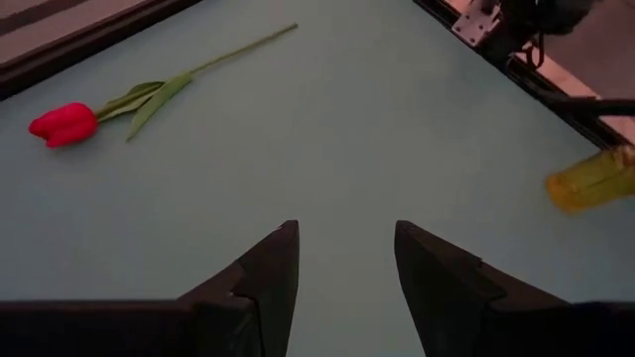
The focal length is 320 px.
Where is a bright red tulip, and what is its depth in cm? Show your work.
Pixel: (64, 127)
Endpoints: (57, 109), (70, 142)
Size in pixels = √((70 − 57)² + (142 − 109)²) = 35 px
True size ≈ 3.0 cm
Distance = focal length × true size ÷ size in pixels = 320 × 3.0 ÷ 35 = 27.4 cm
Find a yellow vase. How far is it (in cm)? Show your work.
Pixel: (596, 181)
Endpoints: (587, 159), (601, 203)
Size in pixels = √((601 − 587)² + (203 − 159)²) = 46 px
True size ≈ 6.2 cm
Distance = focal length × true size ÷ size in pixels = 320 × 6.2 ÷ 46 = 43.1 cm
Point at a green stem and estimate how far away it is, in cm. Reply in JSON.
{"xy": [290, 28], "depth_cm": 44.5}
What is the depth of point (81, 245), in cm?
26.5
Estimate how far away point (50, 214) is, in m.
0.267
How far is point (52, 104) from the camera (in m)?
0.305
